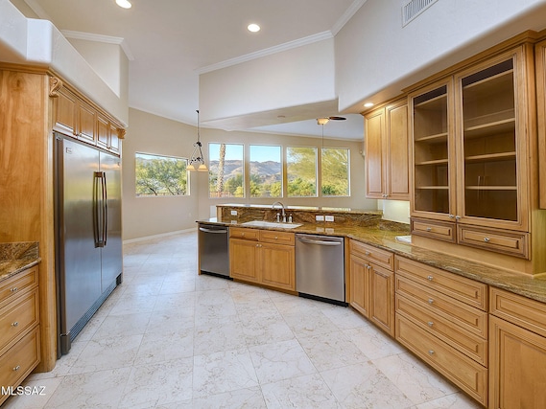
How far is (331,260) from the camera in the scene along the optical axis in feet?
9.98

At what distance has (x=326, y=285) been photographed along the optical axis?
3.12m

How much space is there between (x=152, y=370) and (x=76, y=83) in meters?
2.51

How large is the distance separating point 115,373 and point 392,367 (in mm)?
2121

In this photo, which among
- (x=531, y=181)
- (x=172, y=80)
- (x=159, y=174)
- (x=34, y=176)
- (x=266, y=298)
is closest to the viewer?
(x=531, y=181)

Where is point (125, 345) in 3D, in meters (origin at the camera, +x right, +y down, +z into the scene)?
(-1.32, 1.25, 2.32)

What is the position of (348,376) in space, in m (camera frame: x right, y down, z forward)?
(0.56, 1.27, 1.93)

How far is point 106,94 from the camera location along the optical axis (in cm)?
305

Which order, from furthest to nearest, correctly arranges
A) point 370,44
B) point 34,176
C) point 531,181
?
point 370,44 → point 34,176 → point 531,181

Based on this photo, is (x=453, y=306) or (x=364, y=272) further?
(x=364, y=272)

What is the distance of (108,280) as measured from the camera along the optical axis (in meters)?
3.16

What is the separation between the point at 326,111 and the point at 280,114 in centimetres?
66

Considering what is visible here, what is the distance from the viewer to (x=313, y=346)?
7.58 feet

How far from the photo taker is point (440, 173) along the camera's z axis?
2.21 m

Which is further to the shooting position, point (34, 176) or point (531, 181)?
point (34, 176)

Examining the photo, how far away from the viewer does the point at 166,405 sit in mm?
1665

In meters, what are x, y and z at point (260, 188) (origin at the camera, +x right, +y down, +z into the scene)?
(-0.41, -0.55, 8.69)

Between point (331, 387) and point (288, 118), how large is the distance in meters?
3.41

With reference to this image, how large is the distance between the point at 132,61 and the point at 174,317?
3.81 m

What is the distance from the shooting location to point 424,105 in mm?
2298

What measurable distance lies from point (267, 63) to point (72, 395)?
3.98m

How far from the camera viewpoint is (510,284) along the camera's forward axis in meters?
1.44
